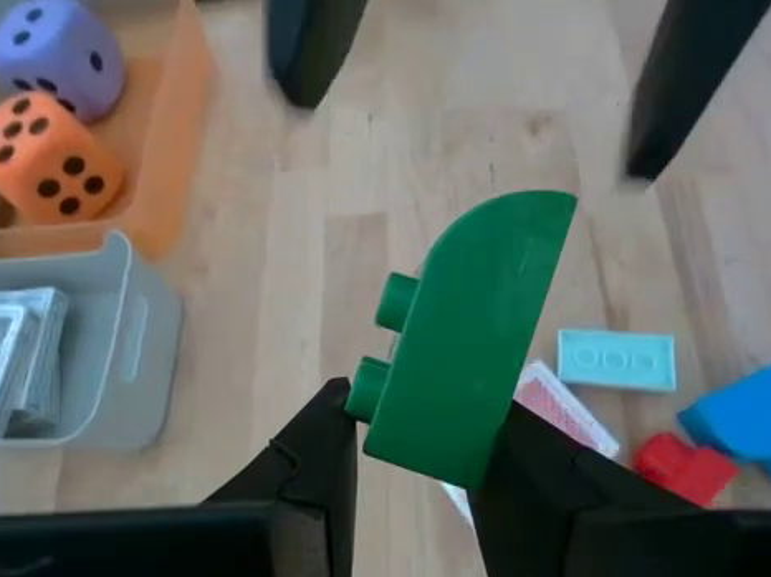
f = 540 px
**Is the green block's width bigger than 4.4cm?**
no

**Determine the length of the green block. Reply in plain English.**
4.3cm.

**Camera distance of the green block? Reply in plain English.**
Looks like 8.1cm.

